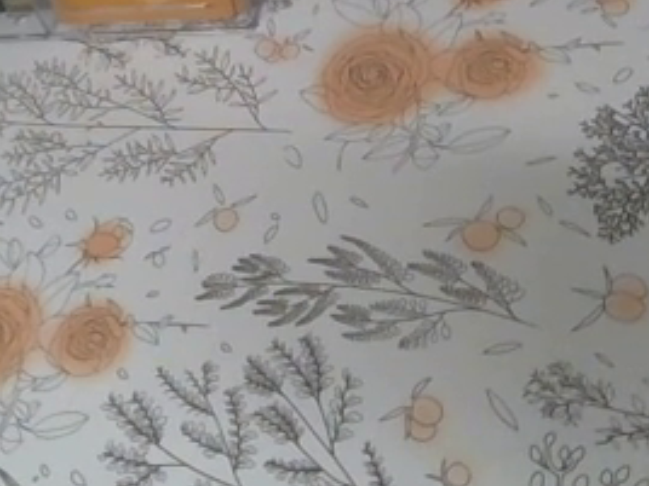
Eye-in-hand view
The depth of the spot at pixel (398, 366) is 0.31m.
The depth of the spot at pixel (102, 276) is 0.35m.
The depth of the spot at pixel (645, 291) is 0.30m.
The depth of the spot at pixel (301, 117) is 0.36m.
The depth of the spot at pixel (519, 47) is 0.35m.
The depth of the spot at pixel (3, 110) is 0.40m.
